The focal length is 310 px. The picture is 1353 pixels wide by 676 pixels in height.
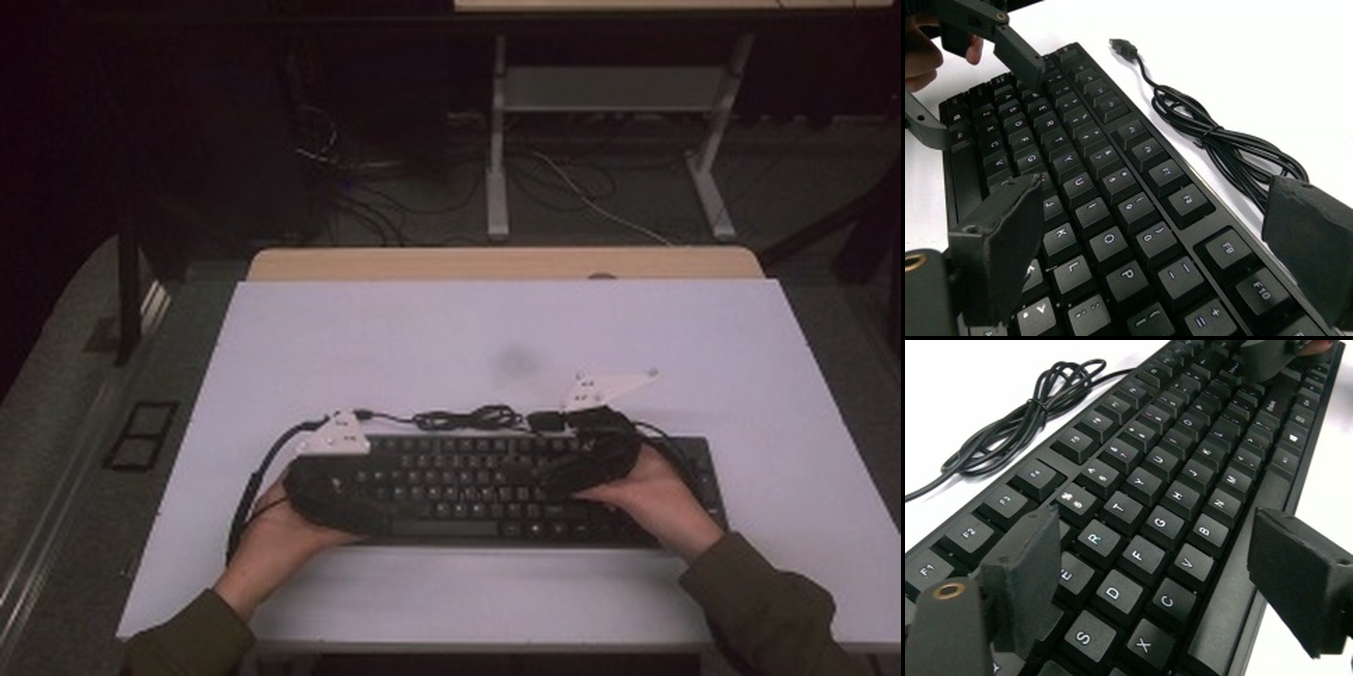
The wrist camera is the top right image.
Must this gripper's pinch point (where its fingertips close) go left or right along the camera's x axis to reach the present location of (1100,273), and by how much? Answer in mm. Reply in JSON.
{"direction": "left", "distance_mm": 19}

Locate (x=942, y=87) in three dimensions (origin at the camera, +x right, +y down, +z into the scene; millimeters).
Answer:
(-181, -78, 289)

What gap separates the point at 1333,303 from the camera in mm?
69

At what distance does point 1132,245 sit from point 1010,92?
0.161 meters

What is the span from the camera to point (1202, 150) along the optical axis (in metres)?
0.187

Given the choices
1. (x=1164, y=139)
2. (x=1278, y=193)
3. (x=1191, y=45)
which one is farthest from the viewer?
(x=1191, y=45)

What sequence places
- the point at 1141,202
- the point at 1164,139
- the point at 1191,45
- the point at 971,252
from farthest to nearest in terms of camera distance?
the point at 1191,45
the point at 1164,139
the point at 1141,202
the point at 971,252

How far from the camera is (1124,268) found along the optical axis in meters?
0.125

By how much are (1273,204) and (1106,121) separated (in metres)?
0.122

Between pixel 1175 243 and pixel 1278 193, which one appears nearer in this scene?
pixel 1278 193

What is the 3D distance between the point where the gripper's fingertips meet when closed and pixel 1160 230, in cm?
2.9

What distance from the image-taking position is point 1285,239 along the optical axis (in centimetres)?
8.6

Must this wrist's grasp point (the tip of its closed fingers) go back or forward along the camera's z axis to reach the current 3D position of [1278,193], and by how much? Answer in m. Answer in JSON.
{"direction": "back", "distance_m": 0.025}

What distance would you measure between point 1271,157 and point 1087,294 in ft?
0.376

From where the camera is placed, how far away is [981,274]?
6.1cm

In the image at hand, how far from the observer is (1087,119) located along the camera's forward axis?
191 millimetres

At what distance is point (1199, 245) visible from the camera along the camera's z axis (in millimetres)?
128

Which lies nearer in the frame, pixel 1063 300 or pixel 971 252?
pixel 971 252

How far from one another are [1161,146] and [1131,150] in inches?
0.66

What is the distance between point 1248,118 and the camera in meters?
0.198

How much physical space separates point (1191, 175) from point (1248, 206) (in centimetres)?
3.5

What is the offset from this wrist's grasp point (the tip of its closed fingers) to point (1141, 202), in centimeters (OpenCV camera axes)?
(-0.1, 1.0, 3.1)

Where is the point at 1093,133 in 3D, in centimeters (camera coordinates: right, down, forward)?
(-2.1, -2.0, 18.1)

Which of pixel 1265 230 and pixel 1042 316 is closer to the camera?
pixel 1265 230

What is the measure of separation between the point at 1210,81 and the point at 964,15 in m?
0.173

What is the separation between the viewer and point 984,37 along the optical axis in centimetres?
19.7

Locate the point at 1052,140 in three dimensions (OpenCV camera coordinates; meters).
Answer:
(-0.047, -0.017, 0.185)
